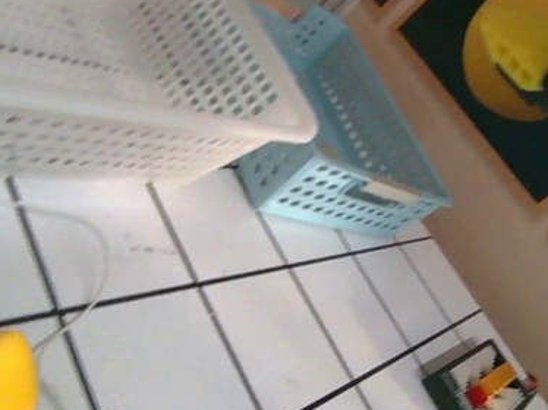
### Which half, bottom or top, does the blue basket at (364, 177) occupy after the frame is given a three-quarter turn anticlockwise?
bottom

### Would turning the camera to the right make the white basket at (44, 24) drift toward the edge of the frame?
yes

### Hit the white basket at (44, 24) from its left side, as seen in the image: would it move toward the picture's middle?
yes

